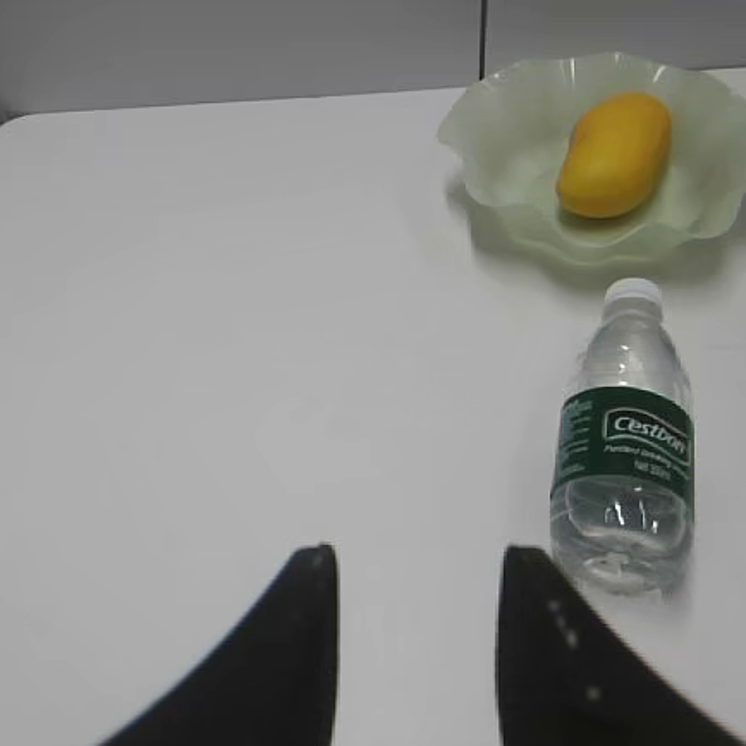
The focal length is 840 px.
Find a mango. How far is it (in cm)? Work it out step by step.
Pixel: (612, 167)
Endpoints: (571, 141), (663, 170)
Apparent size = sqrt((663 - 571)^2 + (170 - 141)^2) = 96 px
True size ≈ 6.3 cm
Depth = focal length * true size / apparent size = 840 * 6.3 / 96 = 55.1 cm
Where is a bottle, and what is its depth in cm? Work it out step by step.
Pixel: (624, 473)
Endpoints: (559, 436), (691, 436)
Apparent size = 691 - 559 = 132 px
True size ≈ 5.6 cm
Depth = focal length * true size / apparent size = 840 * 5.6 / 132 = 35.6 cm
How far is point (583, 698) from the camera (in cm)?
8.0
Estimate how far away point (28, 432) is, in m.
0.467
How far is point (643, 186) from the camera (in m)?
0.554
